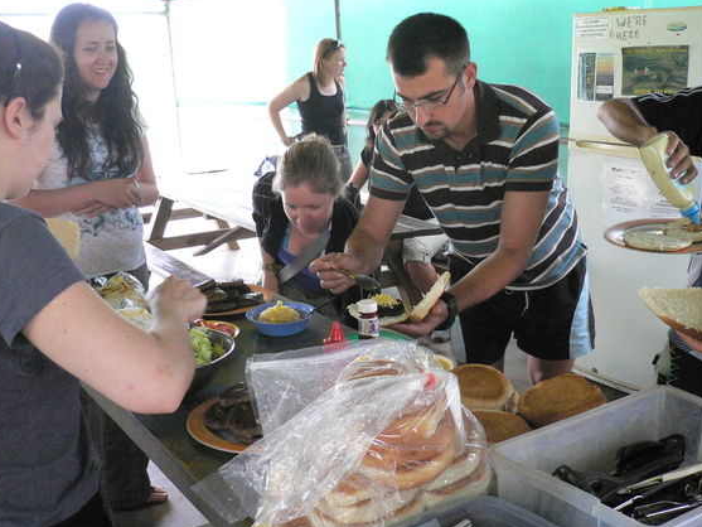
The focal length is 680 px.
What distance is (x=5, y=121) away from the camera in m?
1.12

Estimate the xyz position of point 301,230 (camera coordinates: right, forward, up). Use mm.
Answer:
(-207, 2885, 141)

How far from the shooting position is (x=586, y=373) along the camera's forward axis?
4.07 metres

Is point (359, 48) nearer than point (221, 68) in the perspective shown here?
Yes

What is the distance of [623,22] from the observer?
340 cm

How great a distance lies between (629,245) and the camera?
1.84 meters

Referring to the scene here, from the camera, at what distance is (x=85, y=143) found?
8.55 feet

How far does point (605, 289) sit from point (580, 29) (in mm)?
1411

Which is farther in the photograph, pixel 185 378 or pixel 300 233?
pixel 300 233

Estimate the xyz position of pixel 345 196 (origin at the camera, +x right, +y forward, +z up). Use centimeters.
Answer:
(-2, 307, 30)

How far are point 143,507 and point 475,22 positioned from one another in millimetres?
4047

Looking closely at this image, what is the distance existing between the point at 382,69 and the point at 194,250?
273 centimetres

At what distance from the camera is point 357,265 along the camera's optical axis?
2271 millimetres

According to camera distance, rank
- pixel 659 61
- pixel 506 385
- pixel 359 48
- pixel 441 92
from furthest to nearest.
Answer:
pixel 359 48 → pixel 659 61 → pixel 441 92 → pixel 506 385

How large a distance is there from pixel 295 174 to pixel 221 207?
267cm

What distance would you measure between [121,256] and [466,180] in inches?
54.8

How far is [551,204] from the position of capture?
2337 millimetres

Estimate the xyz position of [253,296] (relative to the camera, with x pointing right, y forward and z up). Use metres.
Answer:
(-0.35, 2.46, -0.12)

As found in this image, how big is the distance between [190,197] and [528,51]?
2935 millimetres

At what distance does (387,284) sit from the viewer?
4.38 m

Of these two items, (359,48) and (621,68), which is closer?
(621,68)

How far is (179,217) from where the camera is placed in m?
6.48

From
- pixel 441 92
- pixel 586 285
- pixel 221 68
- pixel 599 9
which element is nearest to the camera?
pixel 441 92
